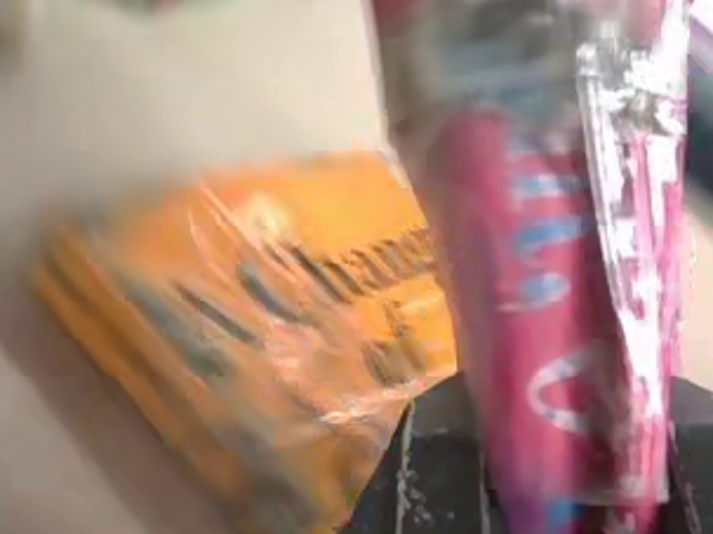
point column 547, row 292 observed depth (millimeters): 66
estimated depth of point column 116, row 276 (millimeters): 276
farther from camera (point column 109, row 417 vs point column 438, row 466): point column 109, row 417
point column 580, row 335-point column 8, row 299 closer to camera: point column 580, row 335
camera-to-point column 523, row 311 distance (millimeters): 66
